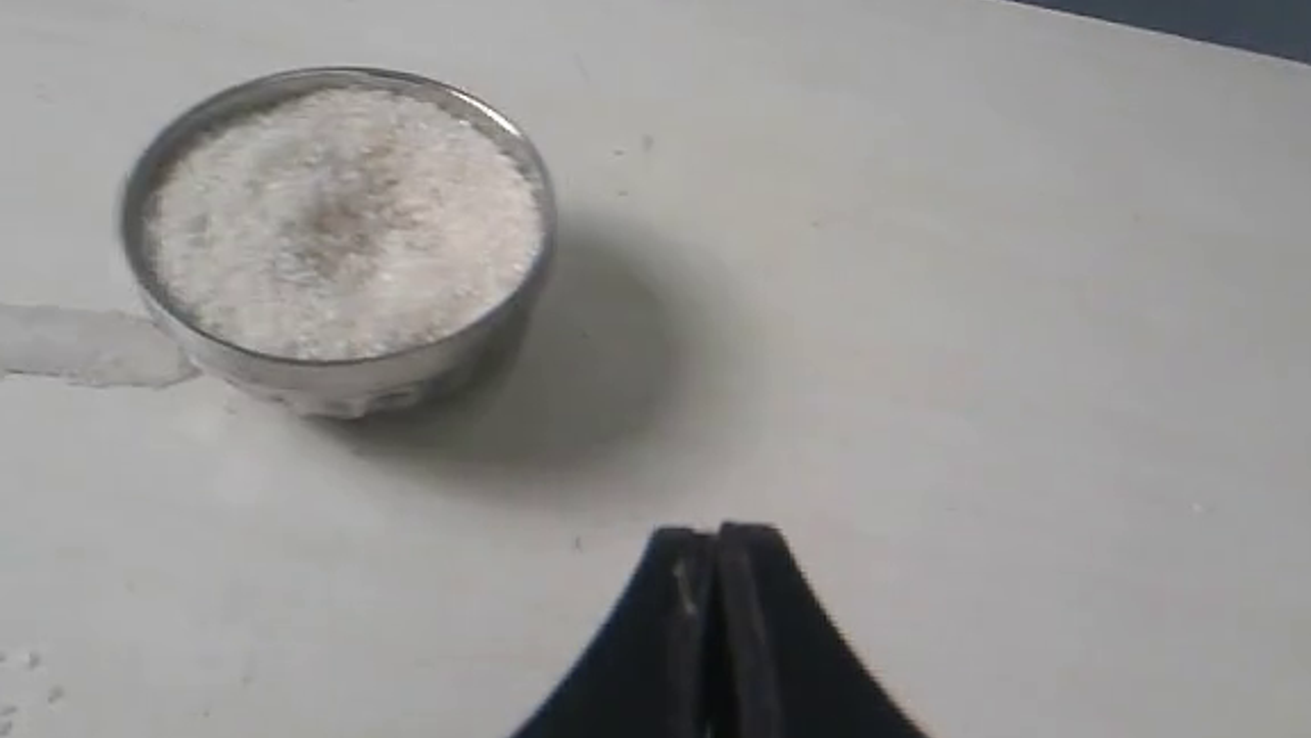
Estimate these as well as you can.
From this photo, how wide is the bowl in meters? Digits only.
0.132
